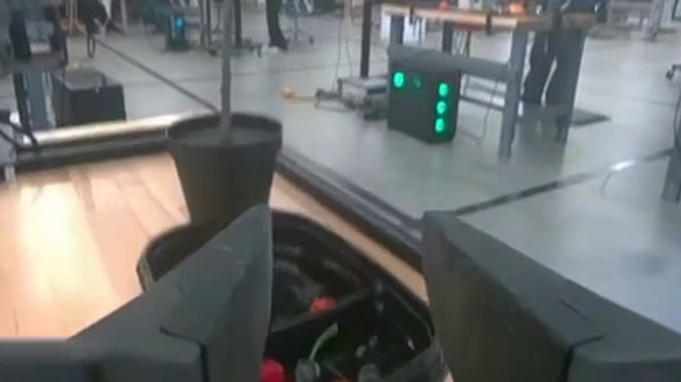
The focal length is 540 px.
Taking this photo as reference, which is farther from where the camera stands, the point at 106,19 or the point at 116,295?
the point at 106,19

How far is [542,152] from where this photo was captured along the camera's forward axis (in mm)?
3620

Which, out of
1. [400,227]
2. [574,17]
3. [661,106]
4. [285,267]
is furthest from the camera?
[661,106]

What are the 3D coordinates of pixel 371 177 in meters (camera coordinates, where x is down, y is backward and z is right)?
(-0.081, -3.149, 0.169)

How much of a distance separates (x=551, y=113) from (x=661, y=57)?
239.7 centimetres

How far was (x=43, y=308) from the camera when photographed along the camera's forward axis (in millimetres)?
408

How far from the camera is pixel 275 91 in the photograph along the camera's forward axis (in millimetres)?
4829

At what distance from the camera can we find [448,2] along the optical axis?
3.588 meters

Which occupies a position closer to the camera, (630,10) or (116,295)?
(116,295)

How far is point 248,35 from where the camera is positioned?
5.541 meters

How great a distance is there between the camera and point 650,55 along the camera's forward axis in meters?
5.443

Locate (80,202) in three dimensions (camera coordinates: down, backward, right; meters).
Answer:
(0.014, -0.594, -0.299)

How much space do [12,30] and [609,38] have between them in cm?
610.2

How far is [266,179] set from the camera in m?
0.545

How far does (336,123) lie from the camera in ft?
13.736

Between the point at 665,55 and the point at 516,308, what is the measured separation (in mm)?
6288

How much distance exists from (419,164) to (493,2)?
119.4 centimetres

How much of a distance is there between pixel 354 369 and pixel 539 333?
0.308 meters

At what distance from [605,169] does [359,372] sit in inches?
133.34

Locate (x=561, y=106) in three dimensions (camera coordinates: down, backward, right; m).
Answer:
(-0.590, -3.818, 1.518)

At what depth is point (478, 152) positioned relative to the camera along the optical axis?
359.4 cm

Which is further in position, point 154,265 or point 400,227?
point 400,227

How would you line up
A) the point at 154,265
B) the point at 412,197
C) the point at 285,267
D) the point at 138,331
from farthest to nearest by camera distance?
the point at 412,197 → the point at 285,267 → the point at 154,265 → the point at 138,331
